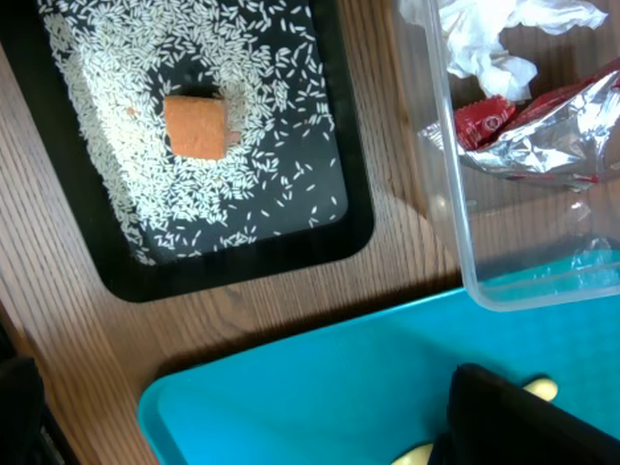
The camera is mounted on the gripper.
Q1. How far in the gripper's pointing direction does the orange cube lie beyond the fingertips?
A1. 19.7 cm

Q2. Say whether the orange cube is left of the gripper.
A2. yes

Q3. how far do the fingers have to go forward to get to the black tray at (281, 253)
A3. 19.8 cm

Q4. In which direction and by how much should the end effector translate sideways to align with the black tray?
A4. right: 2.5 cm

